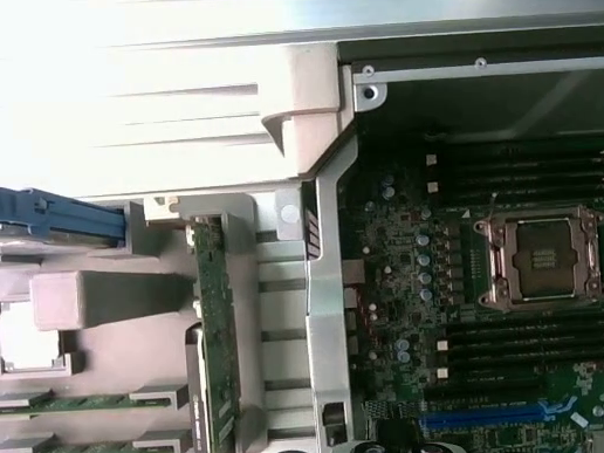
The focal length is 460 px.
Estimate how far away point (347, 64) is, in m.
0.203
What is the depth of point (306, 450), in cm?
37.2
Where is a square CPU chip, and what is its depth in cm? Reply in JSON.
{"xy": [544, 259], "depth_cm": 35.1}
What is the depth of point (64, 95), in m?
0.370
